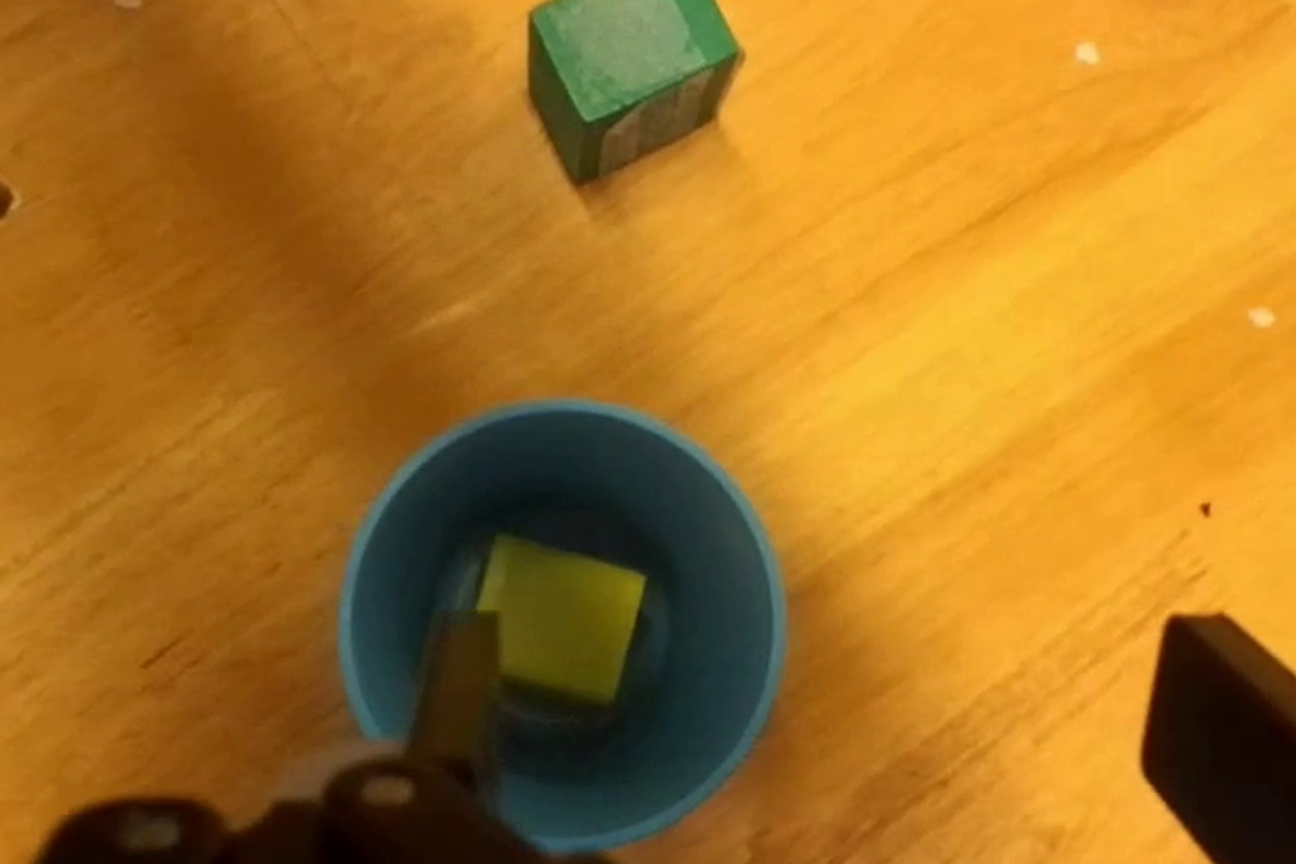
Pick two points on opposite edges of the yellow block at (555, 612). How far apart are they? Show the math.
Real size ≈ 3.2 cm
Edge pixels: (532, 699), (571, 554)
Size in pixels = √((571 − 532)² + (699 − 554)²) = 150 px
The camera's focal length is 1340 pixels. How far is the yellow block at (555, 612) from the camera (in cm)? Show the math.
Distance = focal length × real size ÷ size in pixels = 1340 × 3.2 ÷ 150 = 28.6 cm
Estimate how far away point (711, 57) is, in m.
0.28
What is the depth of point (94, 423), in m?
0.32
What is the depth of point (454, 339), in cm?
32.1
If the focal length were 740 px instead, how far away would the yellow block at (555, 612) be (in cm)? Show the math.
Distance = focal length × real size ÷ size in pixels = 740 × 3.2 ÷ 150 = 15.8 cm
